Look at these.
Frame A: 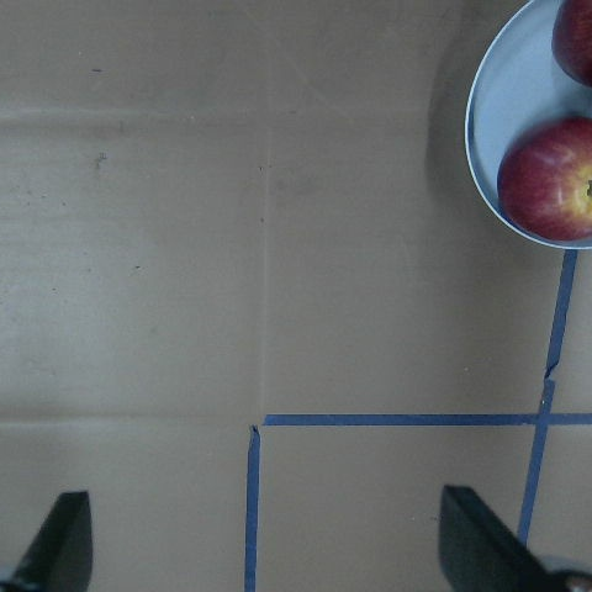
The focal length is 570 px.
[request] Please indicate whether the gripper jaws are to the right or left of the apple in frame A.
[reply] left
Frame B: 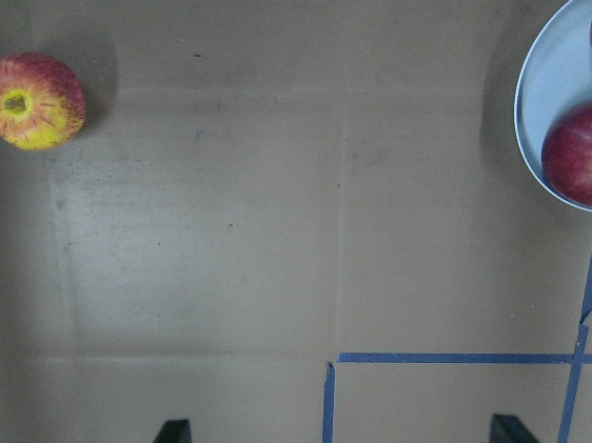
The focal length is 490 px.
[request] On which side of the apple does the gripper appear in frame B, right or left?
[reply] right
